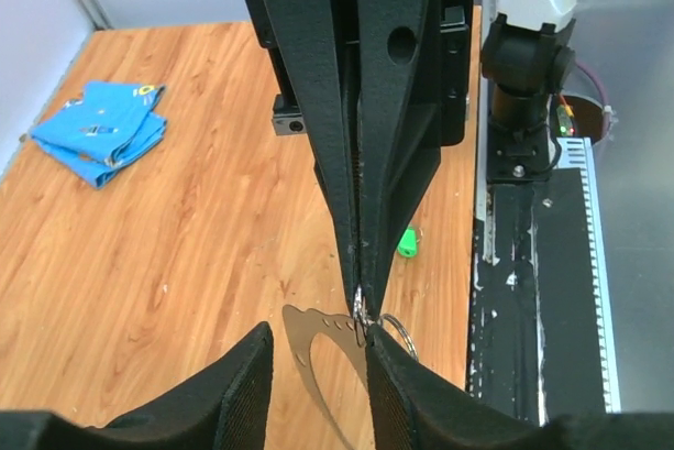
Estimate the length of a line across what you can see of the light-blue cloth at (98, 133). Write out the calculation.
True size ≈ 18.8 cm
Opposite edges: (62, 163), (155, 86)
Size in pixels = √((155 − 62)² + (163 − 86)²) = 121 px
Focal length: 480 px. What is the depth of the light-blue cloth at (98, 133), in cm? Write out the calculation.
Distance from the camera = focal length × true size / size in pixels = 480 × 18.8 / 121 = 74.6 cm
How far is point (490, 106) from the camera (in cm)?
61.9
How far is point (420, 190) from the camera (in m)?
0.178
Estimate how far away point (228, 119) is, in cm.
70.8
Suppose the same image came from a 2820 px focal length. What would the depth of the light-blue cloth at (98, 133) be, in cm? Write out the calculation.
Distance from the camera = focal length × true size / size in pixels = 2820 × 18.8 / 121 = 438.1 cm
